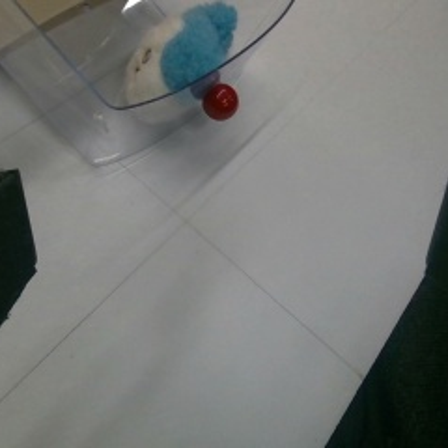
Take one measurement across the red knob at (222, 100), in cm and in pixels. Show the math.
Actual size: about 1.6 cm
Edge pixels: (208, 115), (233, 90)
Size in the image = sqrt((233 - 208)^2 + (115 - 90)^2) = 35 px
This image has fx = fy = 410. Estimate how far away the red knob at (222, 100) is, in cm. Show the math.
Depth = focal length * actual size / size in the image = 410 * 1.6 / 35 = 18.7 cm
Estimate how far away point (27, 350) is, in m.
0.158
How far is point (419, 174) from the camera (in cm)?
23.8
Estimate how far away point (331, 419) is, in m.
0.169
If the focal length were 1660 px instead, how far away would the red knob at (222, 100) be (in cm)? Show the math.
Depth = focal length * actual size / size in the image = 1660 * 1.6 / 35 = 75.9 cm
